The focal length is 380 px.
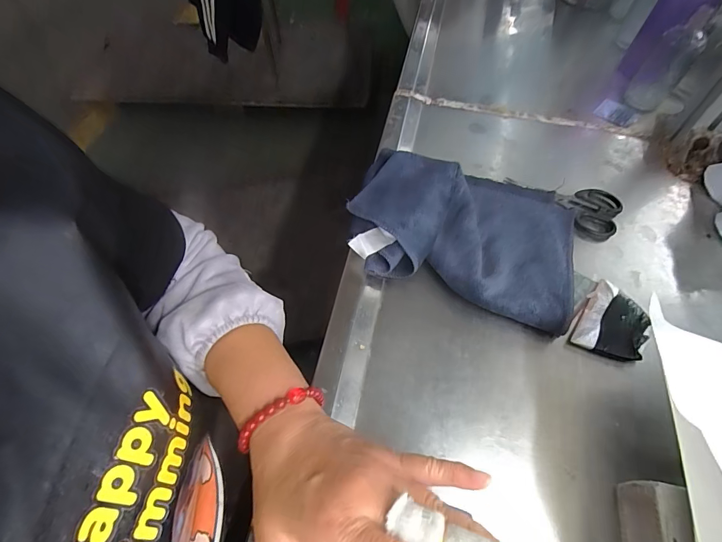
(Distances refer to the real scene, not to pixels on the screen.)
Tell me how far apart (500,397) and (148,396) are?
27.2cm

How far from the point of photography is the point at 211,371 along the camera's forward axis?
0.287 metres

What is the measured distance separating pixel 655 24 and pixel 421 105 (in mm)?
364

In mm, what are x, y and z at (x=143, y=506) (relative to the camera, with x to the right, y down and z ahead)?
(-121, 131, 214)

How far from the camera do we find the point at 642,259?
16.59 inches

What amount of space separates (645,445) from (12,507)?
0.426m

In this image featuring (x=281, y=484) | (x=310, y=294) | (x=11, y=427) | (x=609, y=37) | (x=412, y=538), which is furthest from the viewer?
(x=310, y=294)

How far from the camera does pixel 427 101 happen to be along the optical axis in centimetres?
55.5

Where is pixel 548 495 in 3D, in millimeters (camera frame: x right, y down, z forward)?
(147, 176, 302)

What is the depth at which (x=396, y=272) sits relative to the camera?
1.300 ft

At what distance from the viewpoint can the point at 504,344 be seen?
0.358 meters

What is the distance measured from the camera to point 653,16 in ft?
1.806

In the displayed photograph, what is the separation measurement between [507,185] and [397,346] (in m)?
0.262

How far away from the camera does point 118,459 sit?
205mm

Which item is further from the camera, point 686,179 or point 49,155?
point 686,179

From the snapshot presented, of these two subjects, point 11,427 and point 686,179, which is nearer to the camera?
point 11,427

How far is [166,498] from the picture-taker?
0.227 metres

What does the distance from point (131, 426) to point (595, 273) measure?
43.4cm

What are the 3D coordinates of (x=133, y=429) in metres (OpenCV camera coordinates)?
(-0.126, 0.088, 0.213)

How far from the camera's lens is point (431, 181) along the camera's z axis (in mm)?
415

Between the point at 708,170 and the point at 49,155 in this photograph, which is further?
the point at 708,170

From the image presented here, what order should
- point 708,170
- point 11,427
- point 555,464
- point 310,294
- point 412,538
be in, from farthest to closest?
point 310,294 > point 708,170 > point 555,464 > point 412,538 > point 11,427

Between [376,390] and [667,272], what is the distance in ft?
1.131
